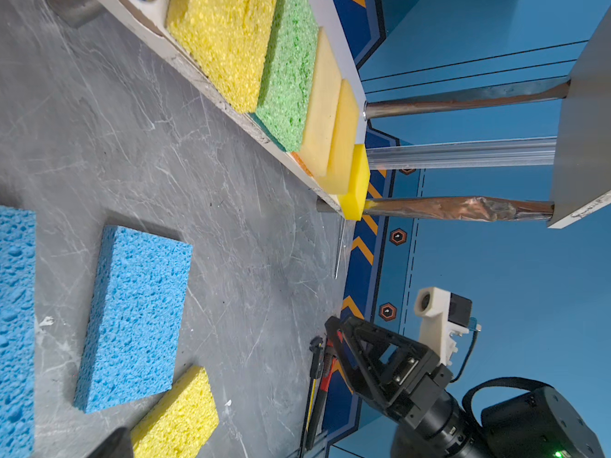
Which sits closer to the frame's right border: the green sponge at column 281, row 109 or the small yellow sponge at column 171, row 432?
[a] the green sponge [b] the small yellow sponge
[a] the green sponge
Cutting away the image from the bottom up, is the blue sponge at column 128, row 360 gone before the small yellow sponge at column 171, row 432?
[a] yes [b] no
[b] no
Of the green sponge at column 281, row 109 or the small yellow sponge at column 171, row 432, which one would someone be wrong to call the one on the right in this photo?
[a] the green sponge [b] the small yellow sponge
[b] the small yellow sponge
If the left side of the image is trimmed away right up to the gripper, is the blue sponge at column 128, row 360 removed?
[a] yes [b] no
[a] yes
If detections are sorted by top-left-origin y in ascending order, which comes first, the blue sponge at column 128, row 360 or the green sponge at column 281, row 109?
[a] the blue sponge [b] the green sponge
[b] the green sponge
